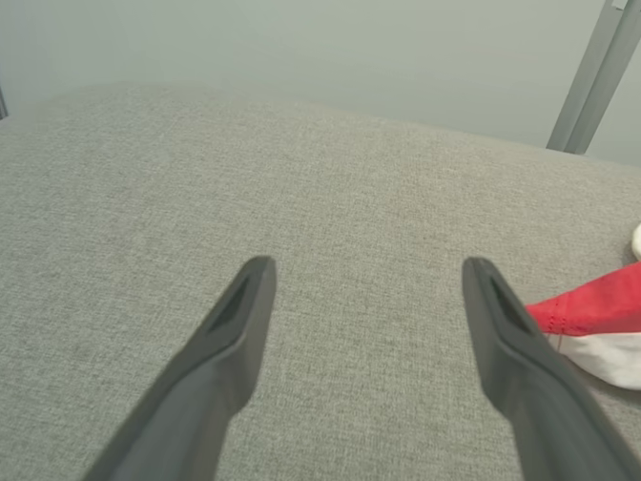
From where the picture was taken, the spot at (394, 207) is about 28.9 cm away.
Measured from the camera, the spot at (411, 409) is 18.3 cm away.
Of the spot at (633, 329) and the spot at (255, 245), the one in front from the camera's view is the spot at (633, 329).
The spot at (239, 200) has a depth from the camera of 27.9 cm.
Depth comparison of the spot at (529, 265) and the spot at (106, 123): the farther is the spot at (106, 123).
